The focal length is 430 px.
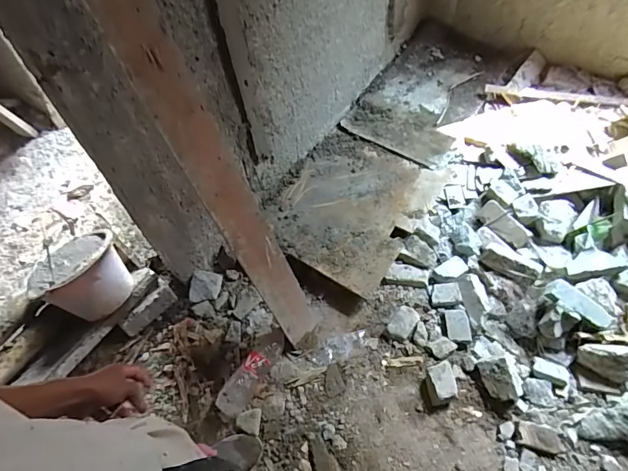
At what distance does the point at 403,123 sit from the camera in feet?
6.838

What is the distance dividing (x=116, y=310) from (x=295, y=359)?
0.613 m

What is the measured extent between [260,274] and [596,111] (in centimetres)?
181.0

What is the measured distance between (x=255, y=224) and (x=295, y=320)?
0.407 m

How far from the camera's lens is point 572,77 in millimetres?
2181

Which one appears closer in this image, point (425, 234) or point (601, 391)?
point (601, 391)

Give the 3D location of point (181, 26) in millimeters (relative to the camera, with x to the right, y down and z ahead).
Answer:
(-339, -535, 1102)

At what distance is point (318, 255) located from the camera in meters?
1.640

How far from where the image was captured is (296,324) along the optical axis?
1.412 meters

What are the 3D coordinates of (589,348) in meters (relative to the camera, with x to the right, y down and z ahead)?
(0.920, 0.379, 1.440)

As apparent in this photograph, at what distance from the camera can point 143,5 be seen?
2.536 feet

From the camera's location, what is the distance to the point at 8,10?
792 mm

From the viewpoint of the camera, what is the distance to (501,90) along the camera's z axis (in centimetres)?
217.1

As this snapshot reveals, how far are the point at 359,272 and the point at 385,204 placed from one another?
35.9cm

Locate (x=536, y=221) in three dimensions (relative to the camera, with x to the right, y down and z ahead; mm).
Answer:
(894, -56, 1738)

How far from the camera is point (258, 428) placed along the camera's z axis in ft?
4.439

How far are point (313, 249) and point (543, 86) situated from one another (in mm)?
1495

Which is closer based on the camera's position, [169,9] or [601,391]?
[169,9]

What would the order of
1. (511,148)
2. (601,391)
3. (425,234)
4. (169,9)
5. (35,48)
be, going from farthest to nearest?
(511,148) > (425,234) > (601,391) > (169,9) > (35,48)

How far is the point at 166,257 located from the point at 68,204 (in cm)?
75.3

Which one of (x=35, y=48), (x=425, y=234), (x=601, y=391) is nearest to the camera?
(x=35, y=48)

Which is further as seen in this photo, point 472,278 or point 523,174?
point 523,174

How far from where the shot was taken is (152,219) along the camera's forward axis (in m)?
1.333
